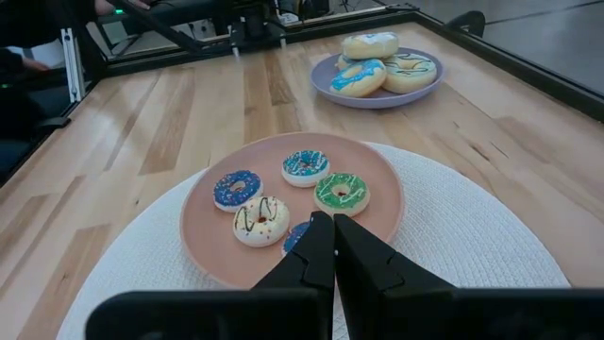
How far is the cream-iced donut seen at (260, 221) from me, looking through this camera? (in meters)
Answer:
0.268 meters
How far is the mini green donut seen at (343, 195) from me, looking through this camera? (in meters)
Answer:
0.277 meters
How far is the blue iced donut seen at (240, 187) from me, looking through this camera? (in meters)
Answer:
0.299 meters
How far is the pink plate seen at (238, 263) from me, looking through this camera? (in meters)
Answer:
0.245 meters
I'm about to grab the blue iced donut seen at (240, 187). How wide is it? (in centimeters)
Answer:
4.7 centimeters
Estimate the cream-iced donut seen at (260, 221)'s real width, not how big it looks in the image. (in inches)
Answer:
1.9 inches
